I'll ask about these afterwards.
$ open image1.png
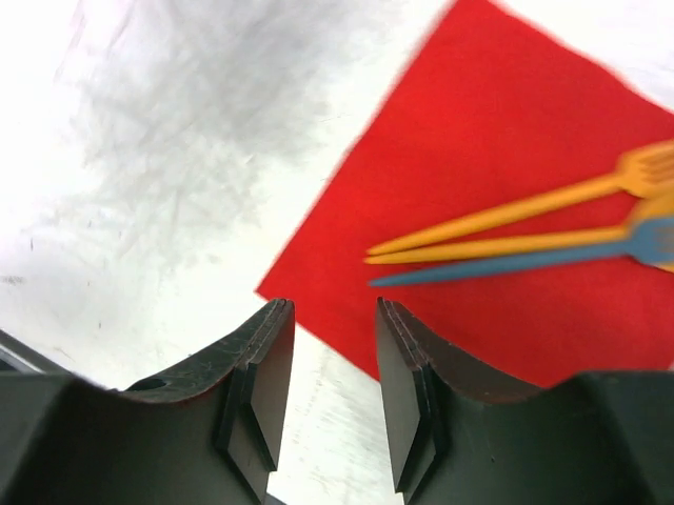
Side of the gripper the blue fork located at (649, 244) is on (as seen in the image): right
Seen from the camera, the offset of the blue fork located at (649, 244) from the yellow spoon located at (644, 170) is 0.1 centimeters right, 3.6 centimeters down and 0.1 centimeters back.
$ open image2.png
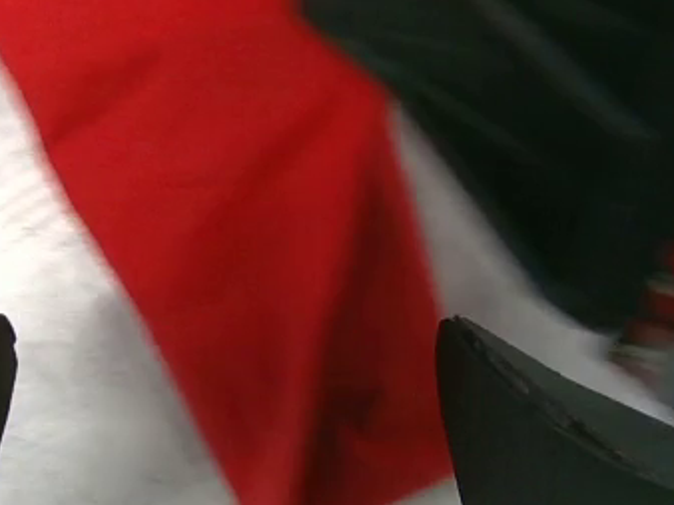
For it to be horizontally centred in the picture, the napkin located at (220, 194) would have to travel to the right.
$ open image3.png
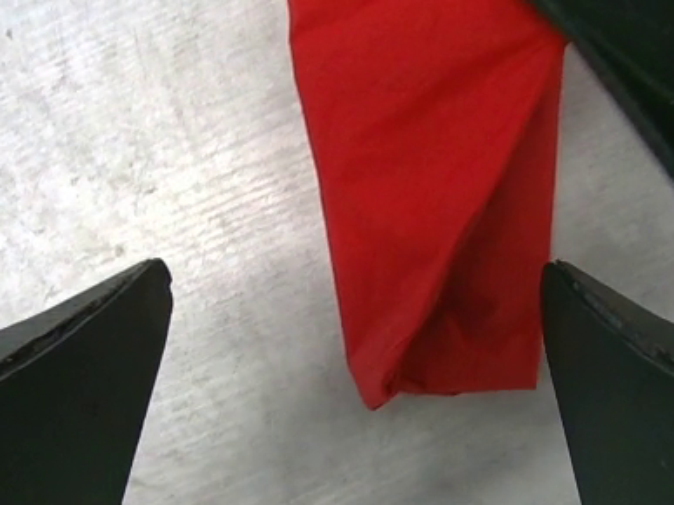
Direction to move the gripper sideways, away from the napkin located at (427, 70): left.
